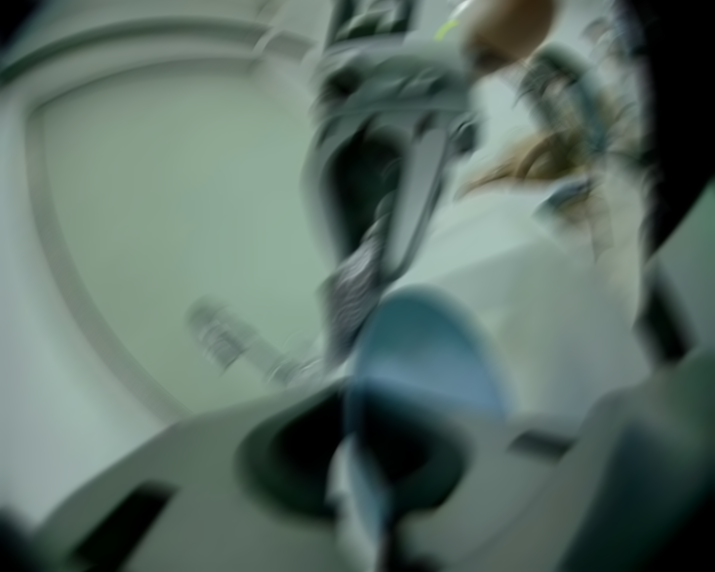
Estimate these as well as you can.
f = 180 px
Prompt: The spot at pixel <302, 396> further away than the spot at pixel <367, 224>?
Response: no

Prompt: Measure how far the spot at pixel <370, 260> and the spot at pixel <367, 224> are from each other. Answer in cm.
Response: about 4.8cm

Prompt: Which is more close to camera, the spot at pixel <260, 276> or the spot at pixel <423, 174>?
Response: the spot at pixel <423, 174>

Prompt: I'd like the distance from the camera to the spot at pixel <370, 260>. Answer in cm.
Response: about 10.2cm

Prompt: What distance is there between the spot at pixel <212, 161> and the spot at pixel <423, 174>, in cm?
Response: about 79.7cm

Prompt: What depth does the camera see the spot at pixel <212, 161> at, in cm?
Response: about 49.3cm

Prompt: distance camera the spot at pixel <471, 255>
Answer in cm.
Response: about 37.7cm

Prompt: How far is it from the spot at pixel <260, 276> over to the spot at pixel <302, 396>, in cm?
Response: about 50.6cm

